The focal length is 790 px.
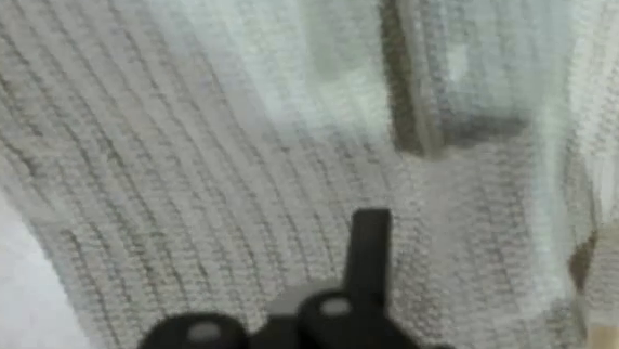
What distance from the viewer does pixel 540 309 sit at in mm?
196

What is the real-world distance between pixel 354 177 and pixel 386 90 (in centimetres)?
2.4

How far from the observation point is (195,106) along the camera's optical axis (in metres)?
0.18

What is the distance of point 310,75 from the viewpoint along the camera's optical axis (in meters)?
0.18

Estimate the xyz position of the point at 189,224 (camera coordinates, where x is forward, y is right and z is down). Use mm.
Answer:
(195, -28, 12)

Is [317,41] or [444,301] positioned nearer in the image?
[317,41]

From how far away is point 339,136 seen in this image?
0.19 m

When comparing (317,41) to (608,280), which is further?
(608,280)

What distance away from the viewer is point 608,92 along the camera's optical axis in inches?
7.11

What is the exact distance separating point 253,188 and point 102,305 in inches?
1.83

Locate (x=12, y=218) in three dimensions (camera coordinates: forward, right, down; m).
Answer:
(0.202, -0.070, 0.010)

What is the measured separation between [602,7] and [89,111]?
116 millimetres

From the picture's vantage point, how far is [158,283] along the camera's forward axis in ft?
0.65

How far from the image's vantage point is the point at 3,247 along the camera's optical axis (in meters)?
0.20

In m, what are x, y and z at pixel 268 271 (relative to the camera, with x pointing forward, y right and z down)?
(0.201, -0.010, 0.024)

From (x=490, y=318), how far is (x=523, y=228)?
2.6 cm

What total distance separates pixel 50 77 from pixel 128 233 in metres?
0.04

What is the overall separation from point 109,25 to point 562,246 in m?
0.12

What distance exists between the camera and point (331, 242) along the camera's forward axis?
19.9 cm

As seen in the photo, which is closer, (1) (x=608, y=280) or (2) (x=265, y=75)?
(2) (x=265, y=75)

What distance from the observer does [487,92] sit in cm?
17.4
